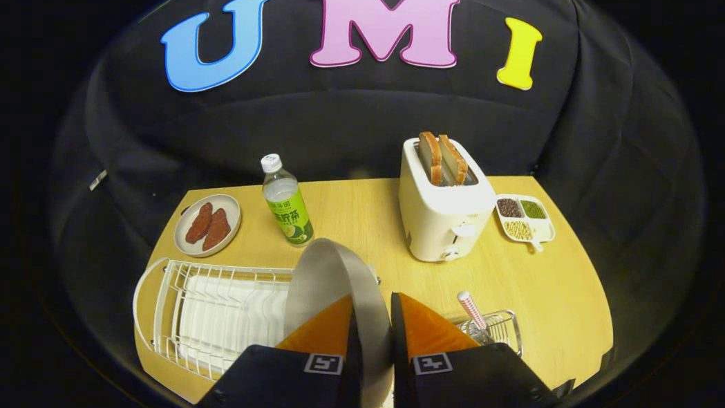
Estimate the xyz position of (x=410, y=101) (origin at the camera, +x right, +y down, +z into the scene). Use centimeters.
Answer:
(11.2, -28.7, 48.9)

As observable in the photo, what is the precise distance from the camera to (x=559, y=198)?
27.48 inches

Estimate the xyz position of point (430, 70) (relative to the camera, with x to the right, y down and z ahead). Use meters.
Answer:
(0.152, -0.365, 0.430)

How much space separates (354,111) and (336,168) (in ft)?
0.613

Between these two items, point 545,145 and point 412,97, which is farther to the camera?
point 545,145

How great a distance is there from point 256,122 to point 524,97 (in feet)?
2.547

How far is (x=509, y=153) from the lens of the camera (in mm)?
656

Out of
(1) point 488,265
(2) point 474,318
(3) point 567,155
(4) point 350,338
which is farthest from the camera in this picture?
(3) point 567,155

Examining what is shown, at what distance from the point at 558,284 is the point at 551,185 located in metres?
0.670

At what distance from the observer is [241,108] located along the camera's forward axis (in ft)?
1.452

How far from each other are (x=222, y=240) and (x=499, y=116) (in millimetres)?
812

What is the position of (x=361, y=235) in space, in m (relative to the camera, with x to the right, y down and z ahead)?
(-0.002, 0.070, 0.436)

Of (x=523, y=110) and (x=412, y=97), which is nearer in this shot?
(x=412, y=97)

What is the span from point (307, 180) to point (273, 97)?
0.921 feet

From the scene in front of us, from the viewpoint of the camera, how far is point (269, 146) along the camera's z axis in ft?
1.755

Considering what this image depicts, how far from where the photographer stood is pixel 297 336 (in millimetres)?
86

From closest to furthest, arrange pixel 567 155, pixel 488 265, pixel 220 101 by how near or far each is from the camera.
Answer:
pixel 488 265 < pixel 220 101 < pixel 567 155

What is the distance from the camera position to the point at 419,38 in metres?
0.363

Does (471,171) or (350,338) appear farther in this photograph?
(471,171)

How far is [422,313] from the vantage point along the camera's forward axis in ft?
0.352

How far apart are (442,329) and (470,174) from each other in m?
0.310

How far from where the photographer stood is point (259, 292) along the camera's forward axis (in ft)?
1.091

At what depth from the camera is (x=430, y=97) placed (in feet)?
1.588
